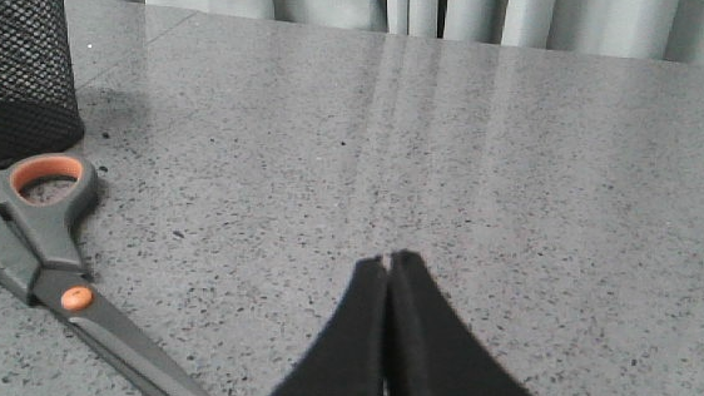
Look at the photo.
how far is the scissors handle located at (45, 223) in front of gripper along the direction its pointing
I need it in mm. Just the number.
128

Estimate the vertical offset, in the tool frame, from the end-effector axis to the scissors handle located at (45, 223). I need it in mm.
52 down

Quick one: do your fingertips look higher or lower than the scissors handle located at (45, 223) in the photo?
lower

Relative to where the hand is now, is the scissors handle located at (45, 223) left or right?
left

